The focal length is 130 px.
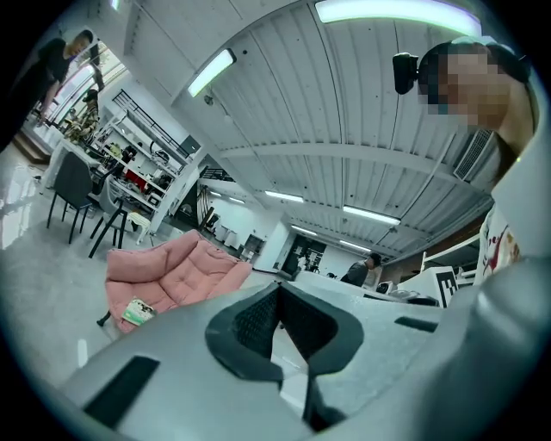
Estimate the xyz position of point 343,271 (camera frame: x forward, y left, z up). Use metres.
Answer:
(4.697, -2.676, -2.071)

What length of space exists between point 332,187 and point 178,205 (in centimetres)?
541.3

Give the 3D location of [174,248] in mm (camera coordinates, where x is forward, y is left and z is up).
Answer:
(806, 750, -209)

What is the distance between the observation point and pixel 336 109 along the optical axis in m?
1.330

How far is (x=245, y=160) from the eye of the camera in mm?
3450

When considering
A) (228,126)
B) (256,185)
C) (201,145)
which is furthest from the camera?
(256,185)

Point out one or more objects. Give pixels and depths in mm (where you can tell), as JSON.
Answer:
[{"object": "seat", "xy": [176, 274], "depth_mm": 757}, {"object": "book", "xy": [139, 309]}]

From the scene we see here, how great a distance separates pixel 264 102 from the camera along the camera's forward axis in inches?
64.28

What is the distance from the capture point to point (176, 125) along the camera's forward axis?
269.3 centimetres

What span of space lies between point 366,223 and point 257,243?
393.5 centimetres

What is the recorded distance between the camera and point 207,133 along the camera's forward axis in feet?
9.437

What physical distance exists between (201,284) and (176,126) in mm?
4373

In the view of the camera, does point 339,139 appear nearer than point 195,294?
No

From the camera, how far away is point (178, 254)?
0.821m

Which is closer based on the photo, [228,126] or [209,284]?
[209,284]

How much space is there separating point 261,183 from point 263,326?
4463mm

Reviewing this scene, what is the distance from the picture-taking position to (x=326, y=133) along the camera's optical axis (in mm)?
1733

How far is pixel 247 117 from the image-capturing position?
2044mm
